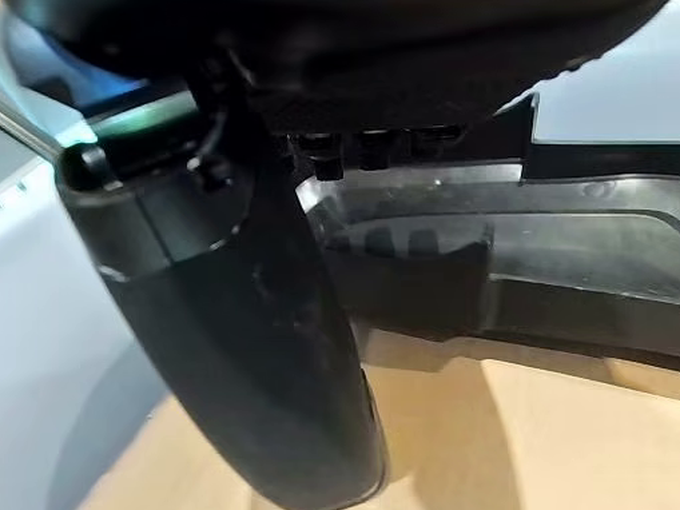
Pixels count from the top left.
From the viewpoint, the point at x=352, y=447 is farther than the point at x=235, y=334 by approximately 23 millimeters.
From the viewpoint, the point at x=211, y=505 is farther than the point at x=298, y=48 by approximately 78 millimeters.
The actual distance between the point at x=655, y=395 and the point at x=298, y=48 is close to 139 millimeters.
